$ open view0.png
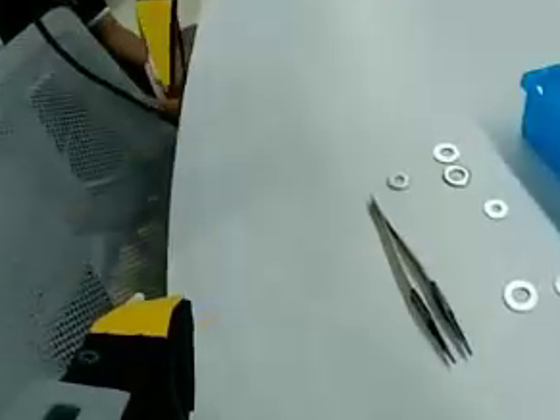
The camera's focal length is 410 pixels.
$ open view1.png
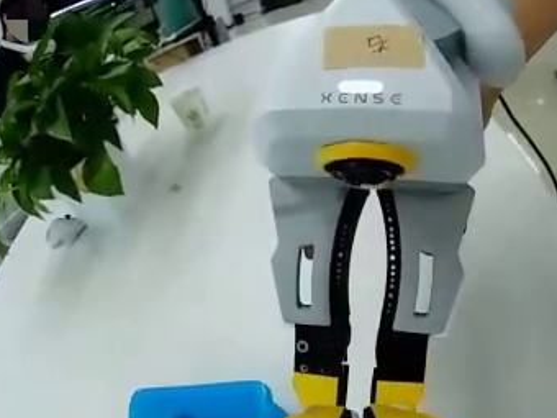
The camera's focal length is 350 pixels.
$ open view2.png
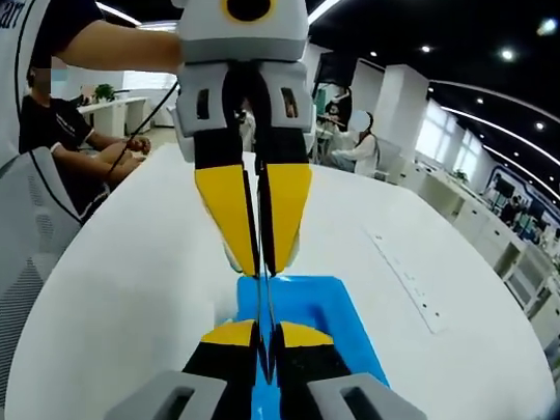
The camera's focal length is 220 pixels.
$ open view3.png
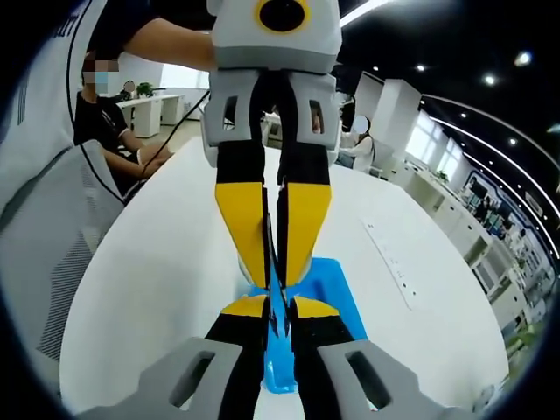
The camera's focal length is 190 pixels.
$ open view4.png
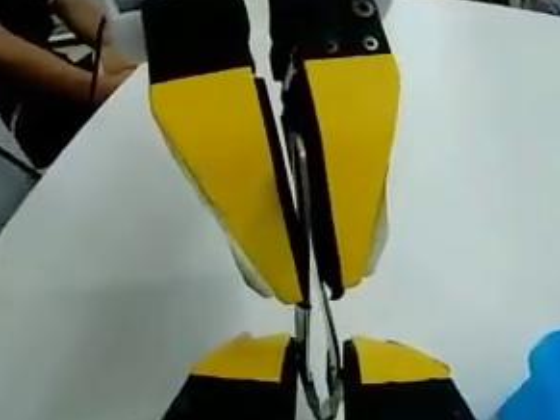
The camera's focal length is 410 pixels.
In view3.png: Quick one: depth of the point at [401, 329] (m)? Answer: Measured from the camera, the point at [401, 329] is 0.226 m away.
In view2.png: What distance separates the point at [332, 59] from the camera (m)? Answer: The point at [332, 59] has a depth from the camera of 1.588 m.
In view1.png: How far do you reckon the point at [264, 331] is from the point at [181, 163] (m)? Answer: The distance separating the point at [264, 331] and the point at [181, 163] is roughly 0.406 m.
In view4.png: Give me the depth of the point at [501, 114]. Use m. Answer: Relative to the camera, the point at [501, 114] sits at a depth of 0.303 m.
